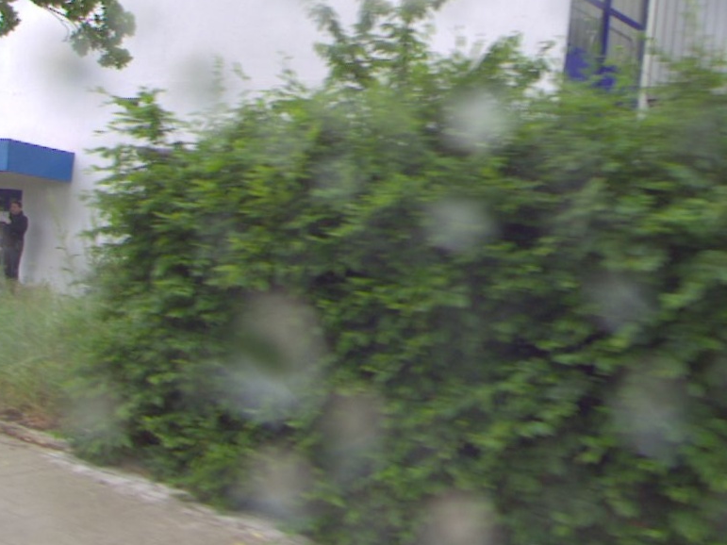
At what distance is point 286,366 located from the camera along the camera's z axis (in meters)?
5.17

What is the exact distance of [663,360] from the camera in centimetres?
402

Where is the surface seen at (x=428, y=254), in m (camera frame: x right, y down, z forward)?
(0.33, -0.09, 4.71)

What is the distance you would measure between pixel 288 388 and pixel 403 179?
49.5 inches

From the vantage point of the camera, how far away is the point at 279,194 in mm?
5314

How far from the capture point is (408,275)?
187 inches

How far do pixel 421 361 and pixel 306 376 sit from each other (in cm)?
73

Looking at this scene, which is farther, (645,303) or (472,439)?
(472,439)

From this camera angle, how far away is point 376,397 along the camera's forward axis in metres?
4.70

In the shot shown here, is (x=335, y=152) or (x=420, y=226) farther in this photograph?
(x=335, y=152)

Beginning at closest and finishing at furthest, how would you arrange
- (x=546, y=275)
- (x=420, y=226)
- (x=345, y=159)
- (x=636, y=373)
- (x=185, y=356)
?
(x=636, y=373) → (x=546, y=275) → (x=420, y=226) → (x=345, y=159) → (x=185, y=356)

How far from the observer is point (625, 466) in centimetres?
410

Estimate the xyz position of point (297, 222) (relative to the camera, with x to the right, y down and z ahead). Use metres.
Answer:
(-0.35, -0.26, 5.06)

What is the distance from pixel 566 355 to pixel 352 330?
1.20m

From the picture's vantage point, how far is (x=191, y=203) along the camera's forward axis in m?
5.67

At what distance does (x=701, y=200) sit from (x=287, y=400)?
234 centimetres

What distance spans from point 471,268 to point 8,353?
438cm

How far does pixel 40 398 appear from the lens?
690 centimetres

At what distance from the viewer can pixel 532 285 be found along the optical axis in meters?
4.32

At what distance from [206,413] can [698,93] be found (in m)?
3.23

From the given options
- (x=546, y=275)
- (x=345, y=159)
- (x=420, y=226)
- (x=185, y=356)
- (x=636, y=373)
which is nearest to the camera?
(x=636, y=373)

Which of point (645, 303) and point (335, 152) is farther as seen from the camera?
point (335, 152)

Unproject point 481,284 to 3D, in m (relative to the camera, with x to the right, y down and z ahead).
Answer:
(0.59, 0.06, 4.57)
